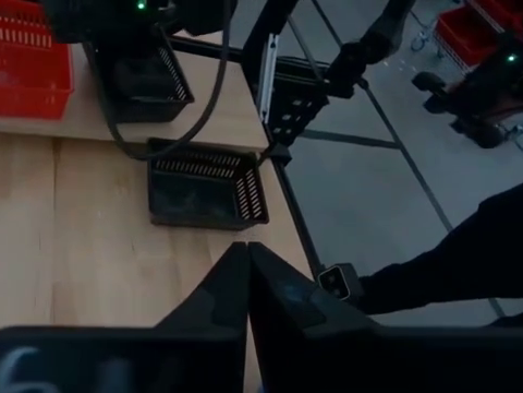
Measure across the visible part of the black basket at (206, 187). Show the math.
Actual size ≈ 11.2 cm
Opposite edges: (205, 227), (212, 147)
Size in the image = √((212 − 205)² + (227 − 147)²) = 80 px
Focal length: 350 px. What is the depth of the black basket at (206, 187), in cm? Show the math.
Distance = focal length × actual size ÷ size in the image = 350 × 11.2 ÷ 80 = 49.0 cm
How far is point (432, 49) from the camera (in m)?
3.501
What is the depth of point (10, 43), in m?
0.471
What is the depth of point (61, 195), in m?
0.426
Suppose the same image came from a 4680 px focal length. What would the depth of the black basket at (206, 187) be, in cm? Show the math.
Distance = focal length × actual size ÷ size in the image = 4680 × 11.2 ÷ 80 = 655.2 cm
